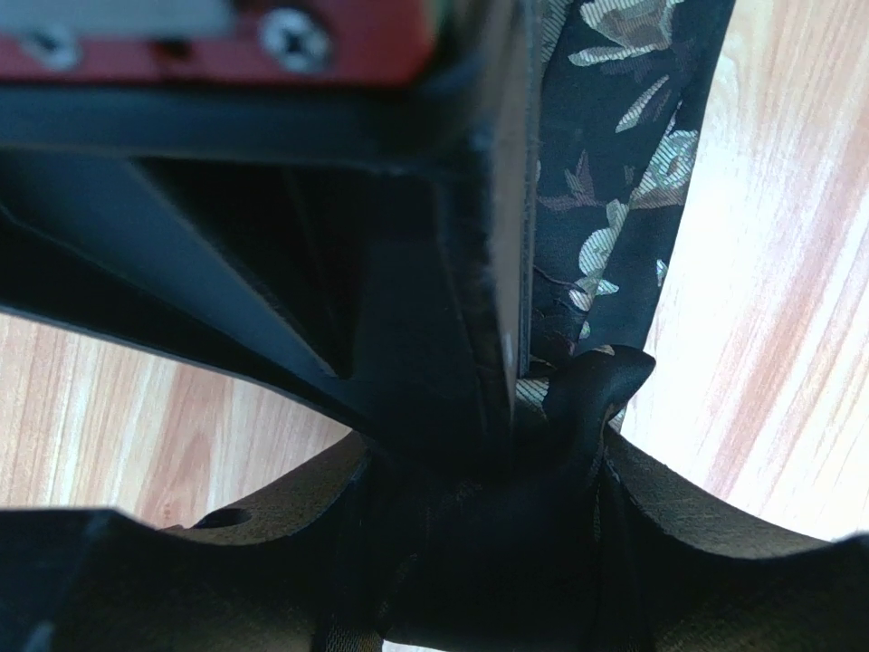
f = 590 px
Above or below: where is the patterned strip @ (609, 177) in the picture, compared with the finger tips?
above
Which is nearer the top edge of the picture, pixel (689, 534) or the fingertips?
the fingertips
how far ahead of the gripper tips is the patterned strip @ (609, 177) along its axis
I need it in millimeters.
35
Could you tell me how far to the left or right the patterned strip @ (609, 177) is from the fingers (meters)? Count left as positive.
-0.028
